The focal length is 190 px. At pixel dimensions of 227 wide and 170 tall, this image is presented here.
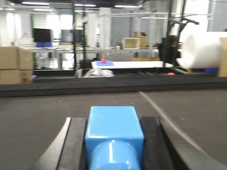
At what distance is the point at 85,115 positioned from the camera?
0.840 metres

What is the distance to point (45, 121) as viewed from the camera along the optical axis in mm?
785

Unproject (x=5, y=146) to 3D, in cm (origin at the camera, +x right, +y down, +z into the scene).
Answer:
(-35.2, 20.0, 61.9)

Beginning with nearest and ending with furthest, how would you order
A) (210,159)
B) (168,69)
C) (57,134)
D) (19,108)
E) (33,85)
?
(210,159), (57,134), (19,108), (33,85), (168,69)

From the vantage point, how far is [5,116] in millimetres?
827

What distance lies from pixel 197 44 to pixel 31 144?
4.648 feet

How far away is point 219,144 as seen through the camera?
2.114 ft

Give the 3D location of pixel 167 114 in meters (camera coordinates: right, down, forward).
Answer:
(0.249, 0.137, 0.867)

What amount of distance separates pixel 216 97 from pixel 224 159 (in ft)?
1.954

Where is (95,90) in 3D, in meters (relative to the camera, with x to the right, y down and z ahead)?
(-0.111, 0.031, 1.130)

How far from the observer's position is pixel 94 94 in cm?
112.7

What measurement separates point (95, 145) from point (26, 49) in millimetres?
1205

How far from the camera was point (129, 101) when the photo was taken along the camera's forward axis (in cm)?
101.3

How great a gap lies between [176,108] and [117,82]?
37.3 cm

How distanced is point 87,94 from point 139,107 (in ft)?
1.123

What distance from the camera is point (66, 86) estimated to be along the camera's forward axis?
1094 millimetres

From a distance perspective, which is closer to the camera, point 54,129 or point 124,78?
point 54,129

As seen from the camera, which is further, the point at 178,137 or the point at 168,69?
the point at 168,69

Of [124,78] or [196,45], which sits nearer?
[124,78]

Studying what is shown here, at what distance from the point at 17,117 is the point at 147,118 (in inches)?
33.01

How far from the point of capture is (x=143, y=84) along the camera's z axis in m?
1.174

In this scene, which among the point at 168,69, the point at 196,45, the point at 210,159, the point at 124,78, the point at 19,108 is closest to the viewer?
the point at 210,159

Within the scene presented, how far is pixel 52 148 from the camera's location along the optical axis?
9.0cm
